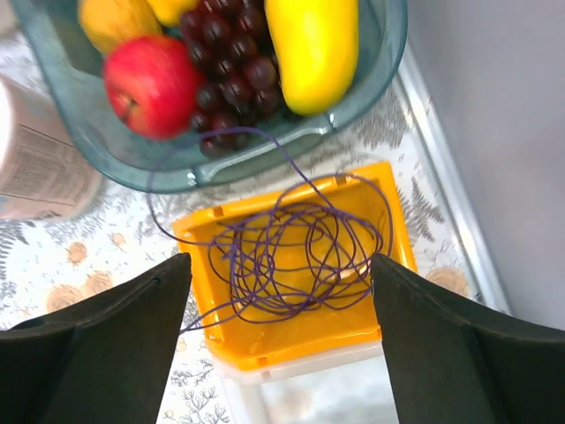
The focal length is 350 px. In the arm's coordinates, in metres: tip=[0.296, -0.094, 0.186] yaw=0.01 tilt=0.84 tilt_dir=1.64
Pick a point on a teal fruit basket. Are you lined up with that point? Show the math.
Teal fruit basket: pixel (56, 21)
Going straight down, the gripper lands at: (294, 231)
Gap right in the picture ≈ -0.176 m
Gap up in the picture ≈ 0.160 m
Picture right, in the arm's axes = (cos(yaw), sin(yaw)) = (cos(0.01), sin(0.01)) = (1.000, 0.010)
Picture up, in the arm's axes = (-sin(yaw), cos(yaw)) = (-0.010, 1.000)
Move = gap right · picture right + gap up · picture up = -0.176 · (1.000, 0.010) + 0.160 · (-0.010, 1.000) = (-0.178, 0.158) m
New position = tip + move = (0.296, -0.094) + (-0.178, 0.158) = (0.118, 0.064) m
Length of the move = √((-0.178)² + 0.158²) = 0.238 m
Lined up (within 0.02 m)? 0.238 ≥ 0.02, so no
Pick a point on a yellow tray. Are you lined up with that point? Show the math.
Yellow tray: pixel (248, 346)
Going straight down, the gripper lands at: (294, 231)
Gap right in the picture ≈ -0.034 m
Gap up in the picture ≈ -0.089 m
Picture right, in the arm's axes = (cos(yaw), sin(yaw)) = (cos(0.01), sin(0.01)) = (1.000, 0.010)
Picture up, in the arm's axes = (-sin(yaw), cos(yaw)) = (-0.010, 1.000)
Move = gap right · picture right + gap up · picture up = -0.034 · (1.000, 0.010) + (-0.089) · (-0.010, 1.000) = (-0.033, -0.089) m
New position = tip + move = (0.296, -0.094) + (-0.033, -0.089) = (0.263, -0.183) m
Length of the move = √((-0.033)² + (-0.089)²) = 0.095 m
Lined up (within 0.02 m)? 0.095 ≥ 0.02, so no
